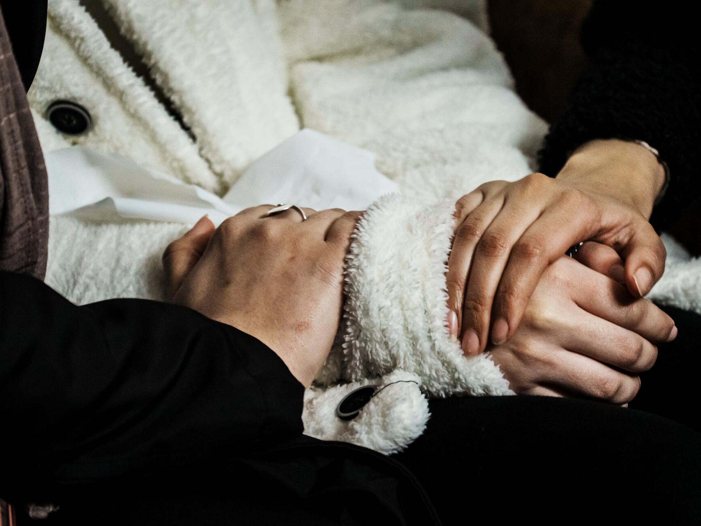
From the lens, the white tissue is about 0.467 m away.
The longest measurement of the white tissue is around 0.200 m.
